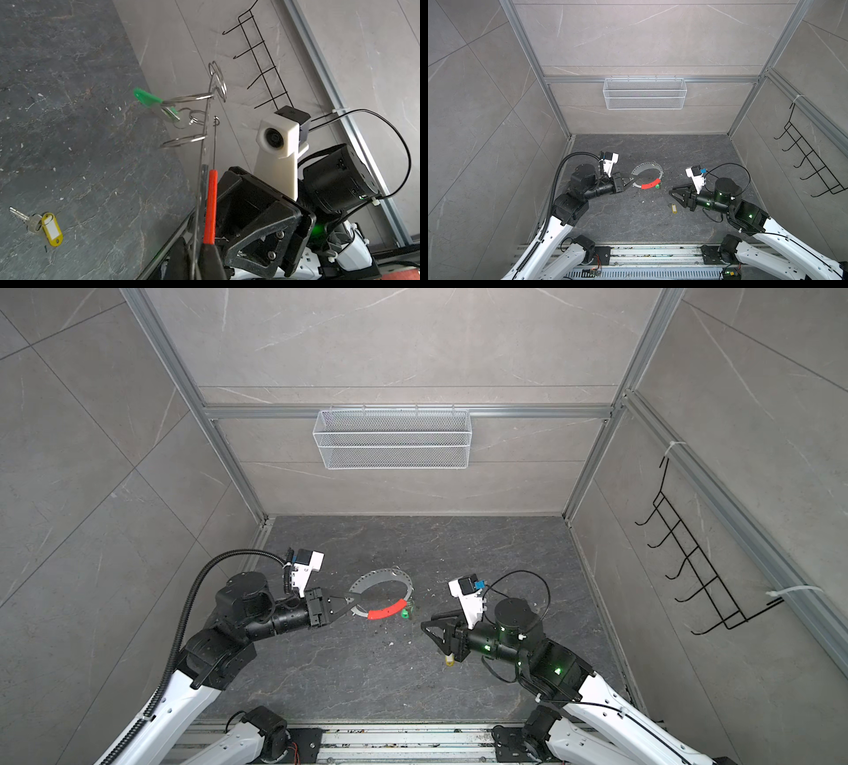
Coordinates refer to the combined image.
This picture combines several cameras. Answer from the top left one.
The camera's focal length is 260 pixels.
Q1. How far off is the yellow-tag key at (50, 228) from the hand's fingertips? No need to be exact.
A1. Approximately 381 mm.

